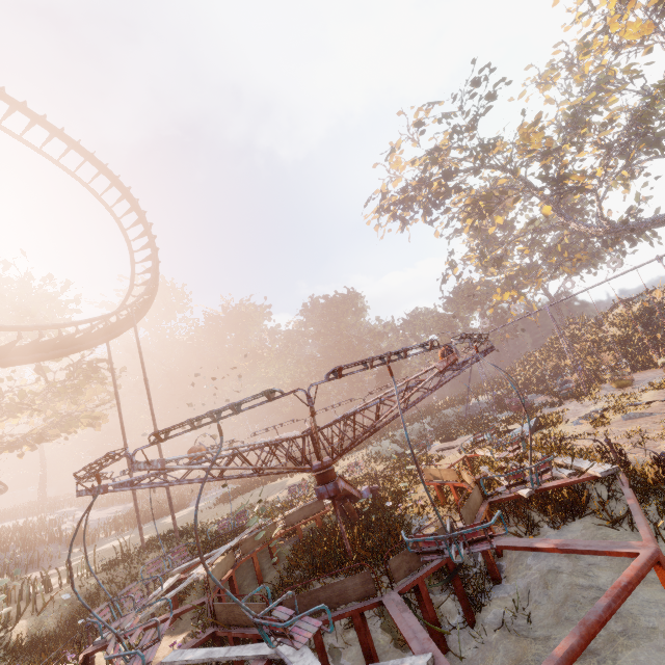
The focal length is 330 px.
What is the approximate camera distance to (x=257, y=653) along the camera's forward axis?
478 centimetres

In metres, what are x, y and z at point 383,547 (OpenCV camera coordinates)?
(1.20, 5.00, 7.75)

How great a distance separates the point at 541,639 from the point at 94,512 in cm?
4631

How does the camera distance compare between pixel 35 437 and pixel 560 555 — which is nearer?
pixel 560 555

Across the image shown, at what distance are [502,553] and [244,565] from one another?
8.16 metres

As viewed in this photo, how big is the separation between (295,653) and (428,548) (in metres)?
2.18

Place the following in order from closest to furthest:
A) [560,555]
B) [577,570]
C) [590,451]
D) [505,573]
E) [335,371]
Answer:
[335,371]
[577,570]
[560,555]
[505,573]
[590,451]

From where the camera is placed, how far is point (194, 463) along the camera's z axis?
7109mm

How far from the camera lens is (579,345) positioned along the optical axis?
30719mm

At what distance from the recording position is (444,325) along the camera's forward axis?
67.2 metres

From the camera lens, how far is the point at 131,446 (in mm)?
58250

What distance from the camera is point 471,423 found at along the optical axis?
24797 millimetres

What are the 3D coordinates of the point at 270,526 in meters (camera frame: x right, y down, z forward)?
(-1.97, 6.18, 10.61)

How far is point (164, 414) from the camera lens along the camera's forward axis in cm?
5878

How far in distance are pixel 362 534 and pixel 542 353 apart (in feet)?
114

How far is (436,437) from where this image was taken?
23.9 metres

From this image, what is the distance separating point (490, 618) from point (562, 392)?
76.2ft

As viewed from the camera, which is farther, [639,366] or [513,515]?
[639,366]

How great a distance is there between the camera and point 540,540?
201 inches

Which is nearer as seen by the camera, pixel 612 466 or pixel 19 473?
pixel 612 466

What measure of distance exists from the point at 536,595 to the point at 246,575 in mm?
8382

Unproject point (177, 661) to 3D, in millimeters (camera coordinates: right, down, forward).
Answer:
(-2493, 5278, 5336)

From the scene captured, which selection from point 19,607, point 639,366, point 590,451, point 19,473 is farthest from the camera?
point 19,473
